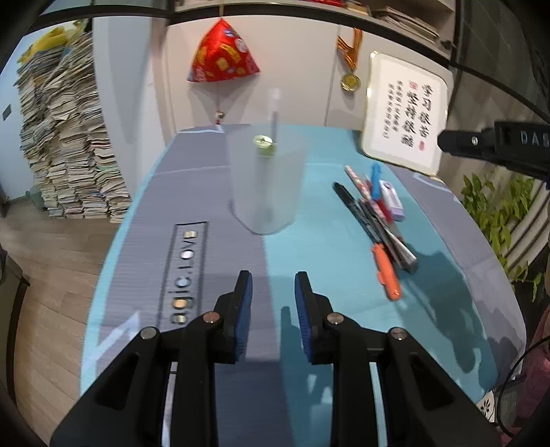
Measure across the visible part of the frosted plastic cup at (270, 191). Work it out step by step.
Real size ≈ 11.4 cm
Edges: (265, 124), (274, 232)
Size in pixels = √((274 − 265)² + (232 − 124)²) = 108 px
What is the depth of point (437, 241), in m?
0.232
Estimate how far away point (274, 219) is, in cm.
21.3
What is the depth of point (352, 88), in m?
0.538
